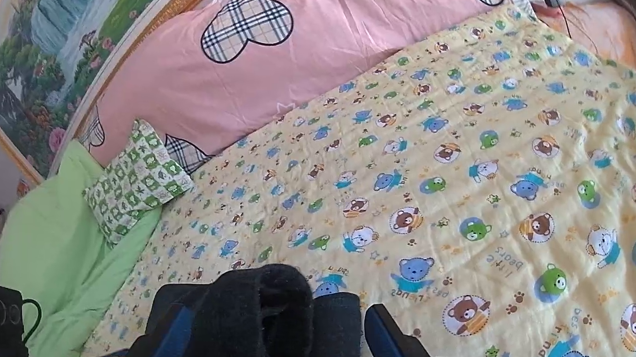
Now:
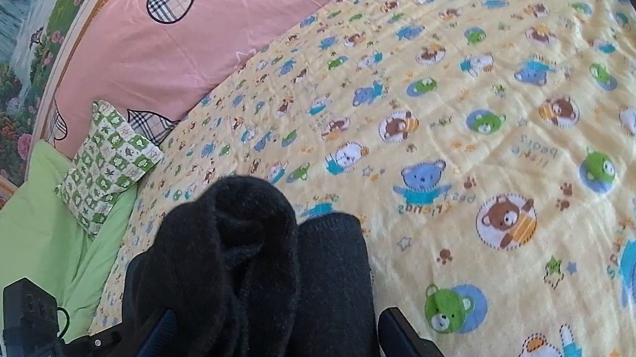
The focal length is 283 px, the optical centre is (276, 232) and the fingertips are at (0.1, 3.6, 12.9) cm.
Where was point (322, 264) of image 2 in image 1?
[327, 330]
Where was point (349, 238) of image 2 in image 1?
[349, 313]
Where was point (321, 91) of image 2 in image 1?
[349, 167]
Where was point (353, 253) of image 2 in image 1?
[350, 325]
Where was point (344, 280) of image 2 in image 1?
[341, 343]
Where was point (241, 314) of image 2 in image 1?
[267, 356]
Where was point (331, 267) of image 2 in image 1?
[333, 333]
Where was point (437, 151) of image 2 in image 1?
[431, 249]
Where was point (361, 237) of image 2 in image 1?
[358, 312]
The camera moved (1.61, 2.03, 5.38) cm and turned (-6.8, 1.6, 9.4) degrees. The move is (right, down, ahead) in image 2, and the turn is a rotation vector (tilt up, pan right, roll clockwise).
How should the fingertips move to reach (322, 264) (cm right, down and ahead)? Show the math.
In image 1: (327, 330)
Lens distortion: too large to triangulate
Depth by eye ~ 11.4 cm
Right of the camera = (x - centre x) * depth / focal length = (322 - 276) * 11.4 / 283 = 1.9 cm
Down from the camera = (y - centre y) * depth / focal length = (264 - 232) * 11.4 / 283 = 1.3 cm
From the fingertips = (right, down, depth) - fingertips = (1.9, 1.3, 11.4) - (0.1, 3.6, 12.9) = (1.8, -2.3, -1.5) cm
Would the fingertips close on that exact spot? no
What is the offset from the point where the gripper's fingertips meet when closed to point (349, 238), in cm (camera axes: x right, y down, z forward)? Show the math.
In image 1: (349, 313)
Lens distortion: too large to triangulate
Depth by eye ~ 12.5 cm
Right of the camera = (x - centre x) * depth / focal length = (349 - 276) * 12.5 / 283 = 3.2 cm
Down from the camera = (y - centre y) * depth / focal length = (238 - 232) * 12.5 / 283 = 0.3 cm
From the fingertips = (right, down, depth) - fingertips = (3.2, 0.3, 12.5) - (0.1, 3.6, 12.9) = (3.1, -3.3, -0.4) cm
Would the fingertips close on that exact spot? no
